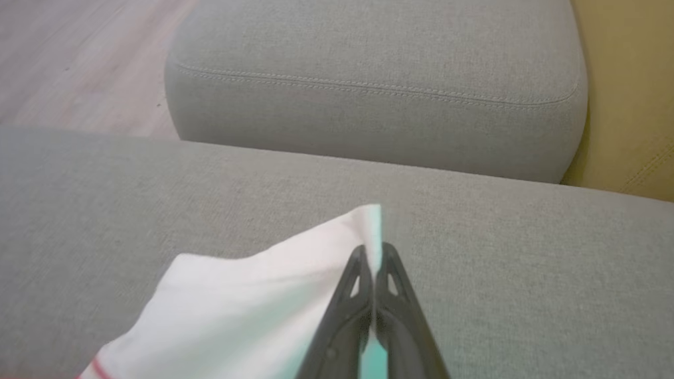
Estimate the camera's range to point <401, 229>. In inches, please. 9.2in
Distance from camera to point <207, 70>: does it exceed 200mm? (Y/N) Y
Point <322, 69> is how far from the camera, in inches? 16.3in
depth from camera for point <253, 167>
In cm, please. 29.3cm
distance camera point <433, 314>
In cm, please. 19.0cm
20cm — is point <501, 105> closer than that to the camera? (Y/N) N
